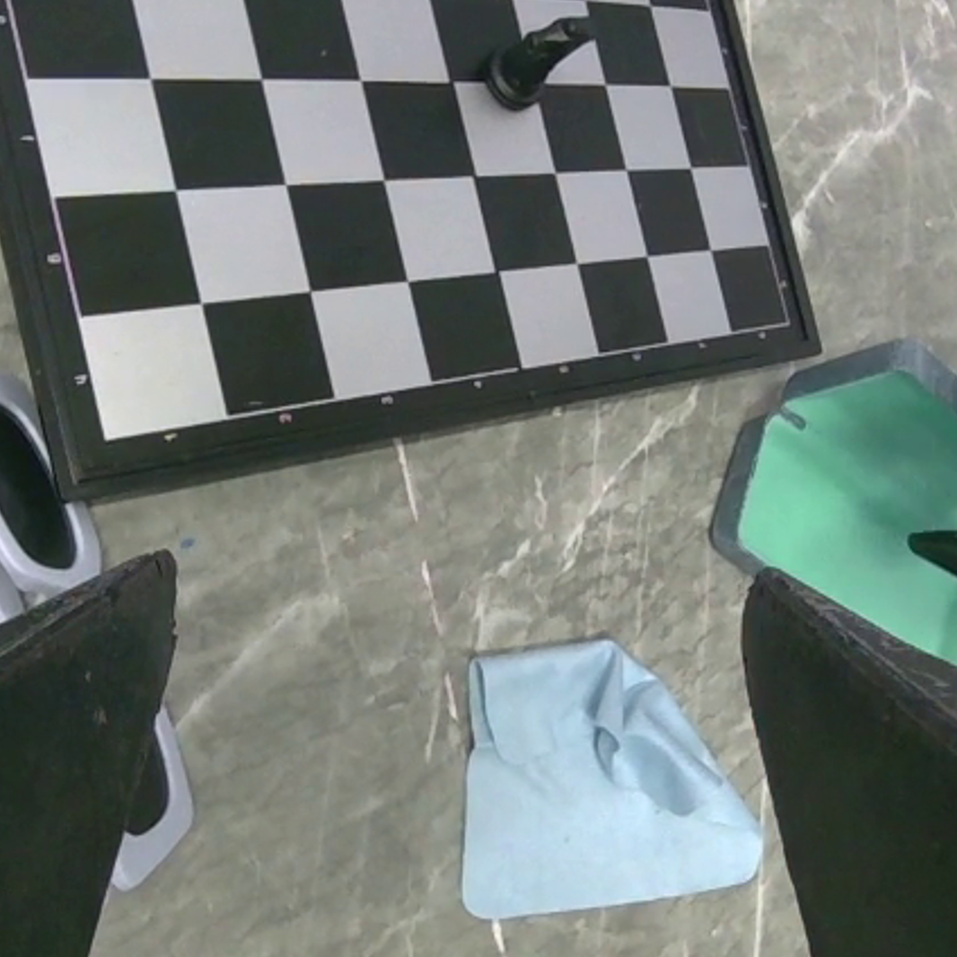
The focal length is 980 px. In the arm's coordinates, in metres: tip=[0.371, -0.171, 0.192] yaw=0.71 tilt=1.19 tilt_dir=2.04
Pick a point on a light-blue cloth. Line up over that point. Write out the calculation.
Light-blue cloth: pixel (608, 815)
Spot straight below the gripper: (184, 636)
Offset right in the image ≈ 0.162 m
Offset up in the image ≈ -0.060 m
Image right, in the arm's axes = (cos(yaw), sin(yaw)) = (cos(0.71), sin(0.71)) = (0.758, 0.652)
Image up, in the arm's axes = (-sin(yaw), cos(yaw)) = (-0.652, 0.758)
Move = offset right × image right + offset up × image up = 0.162 × (0.758, 0.652) + (-0.060) × (-0.652, 0.758) = (0.162, 0.060) m
New position = tip + move = (0.371, -0.171) + (0.162, 0.060) = (0.533, -0.111) m
Distance to move = √(0.162² + 0.060²) = 0.173 m
Already lined up (within 0.02 m)? 0.173 ≥ 0.02, so no
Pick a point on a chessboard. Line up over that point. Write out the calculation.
Chessboard: pixel (341, 258)
Spot straight below the gripper: (184, 636)
Offset right in the image ≈ 0.035 m
Offset up in the image ≈ 0.123 m
Image right, in the arm's axes = (cos(yaw), sin(yaw)) = (cos(0.71), sin(0.71)) = (0.758, 0.652)
Image up, in the arm's axes = (-sin(yaw), cos(yaw)) = (-0.652, 0.758)
Move = offset right × image right + offset up × image up = 0.035 × (0.758, 0.652) + 0.123 × (-0.652, 0.758) = (-0.054, 0.116) m
New position = tip + move = (0.371, -0.171) + (-0.054, 0.116) = (0.317, -0.055) m
Distance to move = √((-0.054)² + 0.116²) = 0.128 m
Already lined up (within 0.02 m)? 0.128 ≥ 0.02, so no
